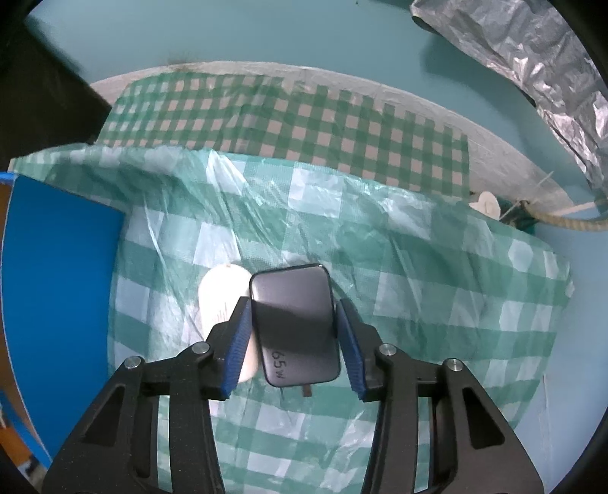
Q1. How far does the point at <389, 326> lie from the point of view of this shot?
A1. 5.7 inches

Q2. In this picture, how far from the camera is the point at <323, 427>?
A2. 5.5 inches

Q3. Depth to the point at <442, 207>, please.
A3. 5.7 inches

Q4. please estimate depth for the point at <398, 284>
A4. 5.8 inches

